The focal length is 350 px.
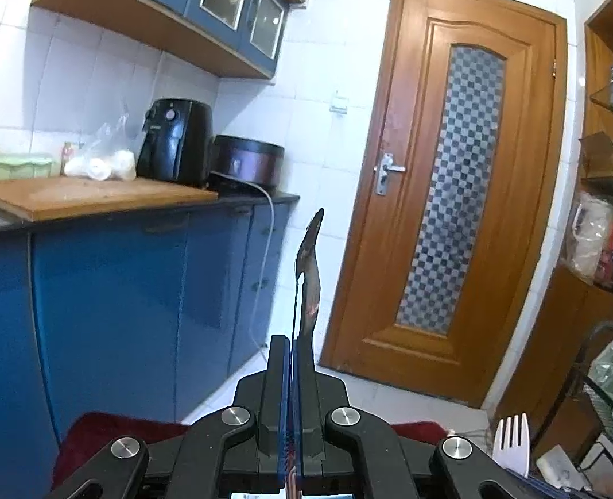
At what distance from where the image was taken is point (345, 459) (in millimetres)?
69

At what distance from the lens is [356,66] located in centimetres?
143.9

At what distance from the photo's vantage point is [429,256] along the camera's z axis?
58.12 inches

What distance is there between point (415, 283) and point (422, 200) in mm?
360

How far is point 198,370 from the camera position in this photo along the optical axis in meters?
1.145

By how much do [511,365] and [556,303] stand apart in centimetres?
41.3

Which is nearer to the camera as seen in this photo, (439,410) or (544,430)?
(544,430)

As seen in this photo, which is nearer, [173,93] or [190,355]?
[190,355]

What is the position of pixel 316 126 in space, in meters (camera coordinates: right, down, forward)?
(0.048, -0.558, 1.542)

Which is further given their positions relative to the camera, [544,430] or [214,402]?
[214,402]

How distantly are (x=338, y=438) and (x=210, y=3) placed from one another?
126.6 cm

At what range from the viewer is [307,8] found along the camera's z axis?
1.446 metres

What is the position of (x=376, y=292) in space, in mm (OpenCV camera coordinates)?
(311, 190, 1553)

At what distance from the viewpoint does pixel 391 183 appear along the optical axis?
1457 mm

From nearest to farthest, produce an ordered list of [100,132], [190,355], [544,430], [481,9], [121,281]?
[544,430] → [121,281] → [100,132] → [190,355] → [481,9]

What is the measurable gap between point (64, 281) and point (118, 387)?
349mm

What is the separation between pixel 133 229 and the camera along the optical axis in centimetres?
69.7

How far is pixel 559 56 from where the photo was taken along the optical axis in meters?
1.123

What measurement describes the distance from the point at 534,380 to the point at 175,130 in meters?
1.561

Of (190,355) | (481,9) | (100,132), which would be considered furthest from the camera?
(481,9)

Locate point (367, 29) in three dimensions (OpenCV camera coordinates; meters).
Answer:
(0.286, -1.009, 1.390)

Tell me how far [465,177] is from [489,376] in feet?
3.053

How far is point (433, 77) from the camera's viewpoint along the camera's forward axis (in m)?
1.328
